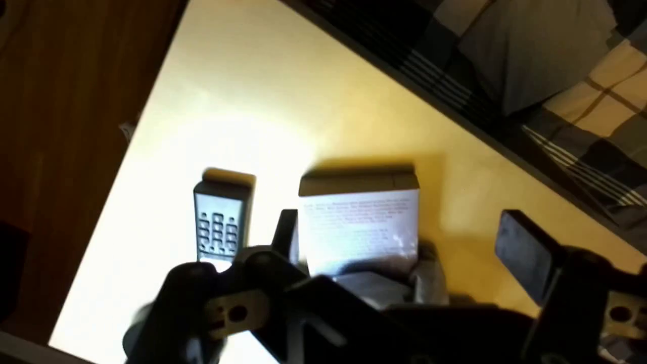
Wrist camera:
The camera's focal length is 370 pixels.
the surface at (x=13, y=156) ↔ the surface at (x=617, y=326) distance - 1981 mm
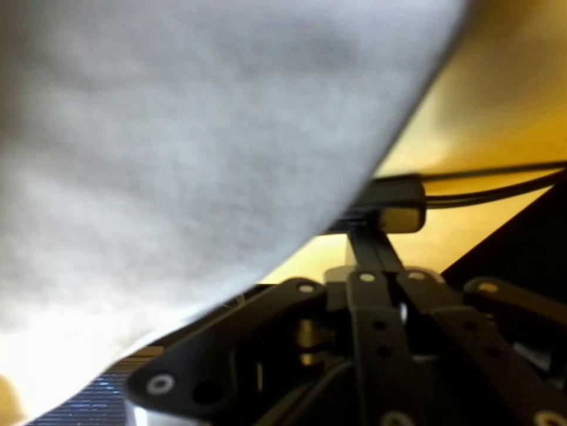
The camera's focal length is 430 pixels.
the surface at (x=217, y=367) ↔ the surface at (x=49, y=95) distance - 65 mm
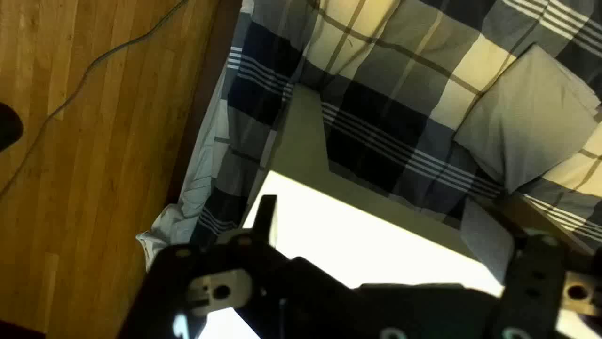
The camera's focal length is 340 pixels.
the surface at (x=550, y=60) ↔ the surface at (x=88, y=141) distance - 1350 mm
